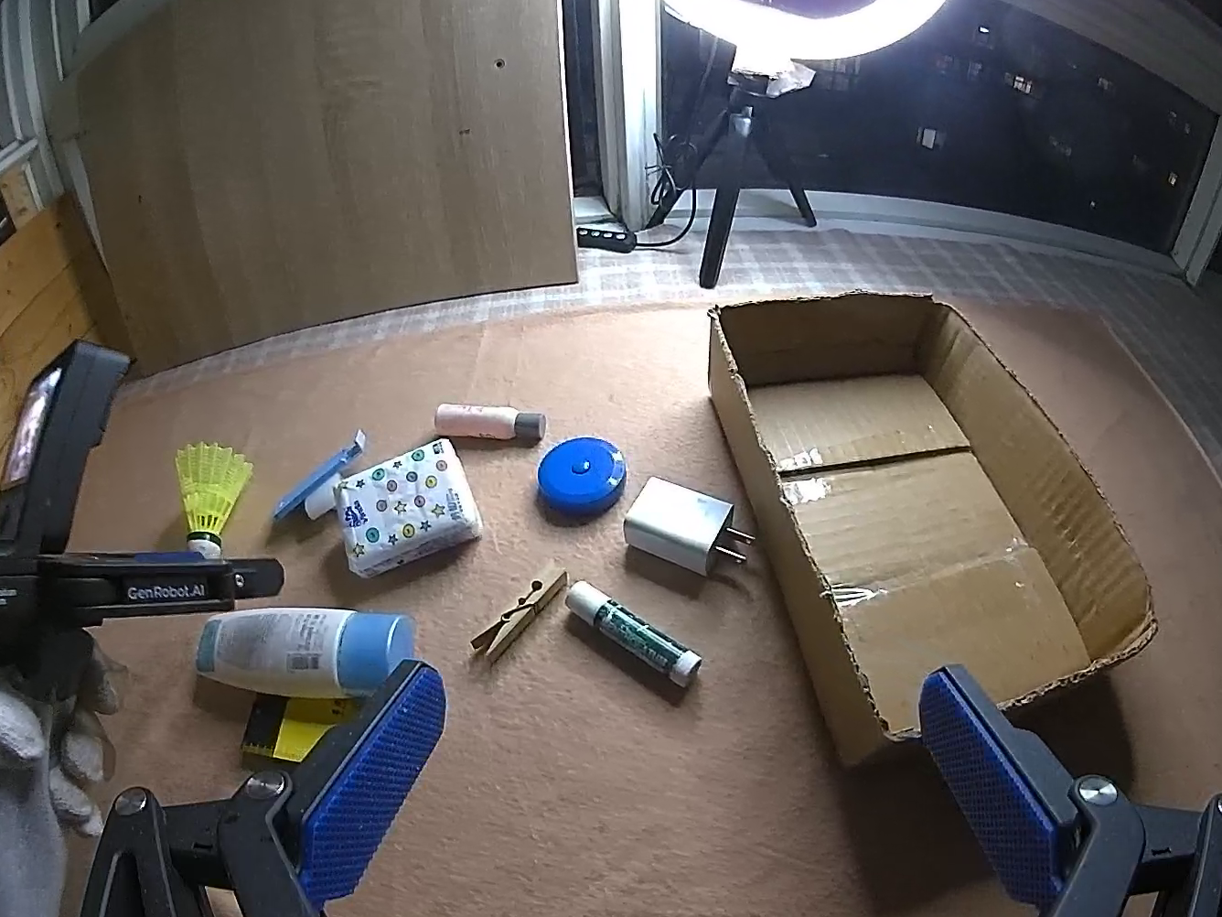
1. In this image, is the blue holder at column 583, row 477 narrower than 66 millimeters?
yep
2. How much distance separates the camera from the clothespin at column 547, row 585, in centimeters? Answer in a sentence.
In camera coordinates, the clothespin at column 547, row 585 has a depth of 26.8 centimeters.
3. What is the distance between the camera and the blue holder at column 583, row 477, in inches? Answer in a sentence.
From where the picture was taken, the blue holder at column 583, row 477 is about 12.0 inches away.
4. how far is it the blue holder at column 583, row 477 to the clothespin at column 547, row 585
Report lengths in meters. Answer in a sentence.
Measured point to point, the blue holder at column 583, row 477 and the clothespin at column 547, row 585 are 0.067 meters apart.
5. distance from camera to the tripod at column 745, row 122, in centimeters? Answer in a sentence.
The tripod at column 745, row 122 lies at roughly 39.7 centimeters from the camera.
